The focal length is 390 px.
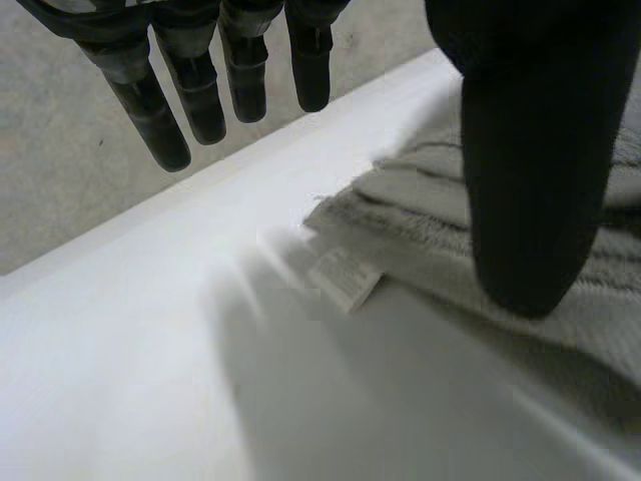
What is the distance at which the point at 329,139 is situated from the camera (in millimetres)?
452

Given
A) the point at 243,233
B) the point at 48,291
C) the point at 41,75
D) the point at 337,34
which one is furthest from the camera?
the point at 337,34

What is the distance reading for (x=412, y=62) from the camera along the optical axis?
2.226 feet

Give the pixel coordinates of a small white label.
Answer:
[346, 276]

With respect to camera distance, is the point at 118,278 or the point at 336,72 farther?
the point at 336,72

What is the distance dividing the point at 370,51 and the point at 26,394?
2.144 feet

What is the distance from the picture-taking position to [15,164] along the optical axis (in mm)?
526

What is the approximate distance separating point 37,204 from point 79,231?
0.208ft

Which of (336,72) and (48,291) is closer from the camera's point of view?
(48,291)

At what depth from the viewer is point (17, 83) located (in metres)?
0.502

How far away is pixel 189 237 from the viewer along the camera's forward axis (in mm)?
347

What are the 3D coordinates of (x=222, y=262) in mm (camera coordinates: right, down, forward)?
(-69, 13, 276)

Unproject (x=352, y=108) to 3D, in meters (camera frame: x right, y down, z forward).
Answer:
(0.043, -0.190, 0.551)

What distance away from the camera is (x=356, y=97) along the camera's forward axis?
0.604m

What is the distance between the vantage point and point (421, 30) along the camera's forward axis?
0.686 m

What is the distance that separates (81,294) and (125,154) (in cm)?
30.5

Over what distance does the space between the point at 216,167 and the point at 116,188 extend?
15.5cm

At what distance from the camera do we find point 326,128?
1.663 feet
